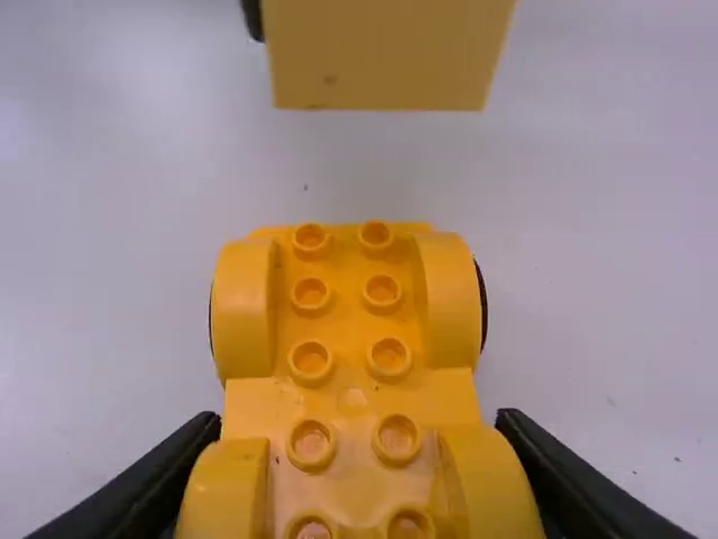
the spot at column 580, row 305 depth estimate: 13 centimetres
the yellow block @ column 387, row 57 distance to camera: 6 centimetres
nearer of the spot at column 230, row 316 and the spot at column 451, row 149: The spot at column 230, row 316
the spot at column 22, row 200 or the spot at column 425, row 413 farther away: The spot at column 22, row 200
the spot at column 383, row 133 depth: 17 centimetres
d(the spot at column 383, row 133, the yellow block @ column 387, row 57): 11 centimetres
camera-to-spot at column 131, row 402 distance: 11 centimetres
